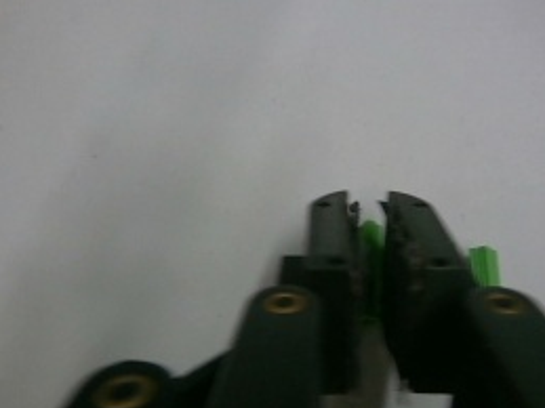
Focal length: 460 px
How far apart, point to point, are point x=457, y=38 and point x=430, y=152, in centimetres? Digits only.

5.0

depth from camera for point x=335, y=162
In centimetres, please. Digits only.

12.3

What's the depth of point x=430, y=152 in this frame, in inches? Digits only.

4.9

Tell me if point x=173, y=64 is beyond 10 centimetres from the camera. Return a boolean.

true

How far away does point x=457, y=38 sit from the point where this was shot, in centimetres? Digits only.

14.7

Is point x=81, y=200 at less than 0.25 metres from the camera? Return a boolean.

true

